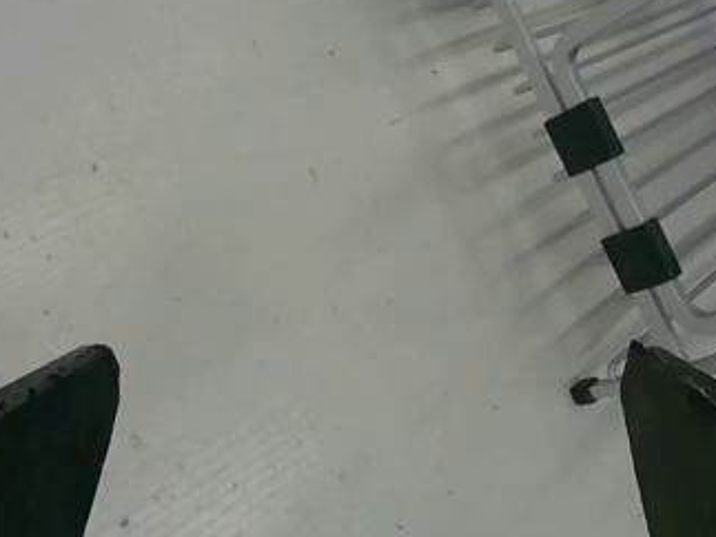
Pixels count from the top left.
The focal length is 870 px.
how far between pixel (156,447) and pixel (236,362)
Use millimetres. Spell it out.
Forty-seven millimetres

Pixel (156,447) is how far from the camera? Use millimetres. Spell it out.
Three hundred thirty millimetres

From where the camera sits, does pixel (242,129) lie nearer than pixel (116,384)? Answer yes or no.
No

